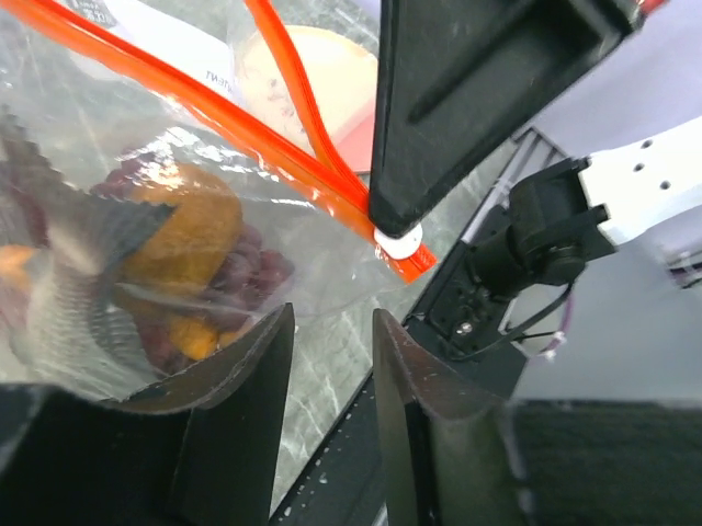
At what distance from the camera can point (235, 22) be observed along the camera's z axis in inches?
19.05

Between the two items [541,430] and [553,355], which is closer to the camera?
[541,430]

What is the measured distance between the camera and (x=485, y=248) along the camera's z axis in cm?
42.7

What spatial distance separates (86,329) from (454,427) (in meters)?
0.155

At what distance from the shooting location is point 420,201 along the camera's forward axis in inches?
5.29

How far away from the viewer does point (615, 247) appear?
332mm

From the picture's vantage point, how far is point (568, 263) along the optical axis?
0.333 meters

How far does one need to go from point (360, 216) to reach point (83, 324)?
0.351 feet

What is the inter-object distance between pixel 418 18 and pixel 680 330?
63.1cm

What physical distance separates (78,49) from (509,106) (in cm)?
12.2

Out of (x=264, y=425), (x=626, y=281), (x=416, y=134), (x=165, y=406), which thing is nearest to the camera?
(x=165, y=406)

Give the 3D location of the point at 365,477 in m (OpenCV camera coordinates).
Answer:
(0.012, 0.160, 0.323)

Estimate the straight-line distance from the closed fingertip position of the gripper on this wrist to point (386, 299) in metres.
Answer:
0.258

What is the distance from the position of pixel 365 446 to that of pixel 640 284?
46.2 centimetres

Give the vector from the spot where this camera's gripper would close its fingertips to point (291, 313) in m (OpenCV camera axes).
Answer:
(-0.014, -0.001, -0.001)

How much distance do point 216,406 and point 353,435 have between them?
28.8 centimetres

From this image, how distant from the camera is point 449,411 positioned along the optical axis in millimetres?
64

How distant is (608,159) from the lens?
0.317 metres

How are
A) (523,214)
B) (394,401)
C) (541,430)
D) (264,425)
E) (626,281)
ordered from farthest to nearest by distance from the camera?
(626,281), (523,214), (264,425), (394,401), (541,430)

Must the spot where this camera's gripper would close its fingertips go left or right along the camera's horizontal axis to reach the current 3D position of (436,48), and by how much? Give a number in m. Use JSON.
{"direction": "right", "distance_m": 0.030}

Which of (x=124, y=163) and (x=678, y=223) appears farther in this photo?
(x=678, y=223)

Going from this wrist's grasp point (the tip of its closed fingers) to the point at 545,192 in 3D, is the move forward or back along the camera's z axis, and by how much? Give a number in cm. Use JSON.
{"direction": "forward", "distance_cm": 19.2}

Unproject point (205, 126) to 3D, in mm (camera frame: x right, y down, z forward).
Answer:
(-44, -43, 132)

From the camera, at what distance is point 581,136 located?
60.3 cm

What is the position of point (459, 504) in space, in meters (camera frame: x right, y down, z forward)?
(0.013, 0.028, 0.050)

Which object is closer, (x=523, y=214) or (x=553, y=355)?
(x=523, y=214)

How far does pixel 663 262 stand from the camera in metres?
0.617
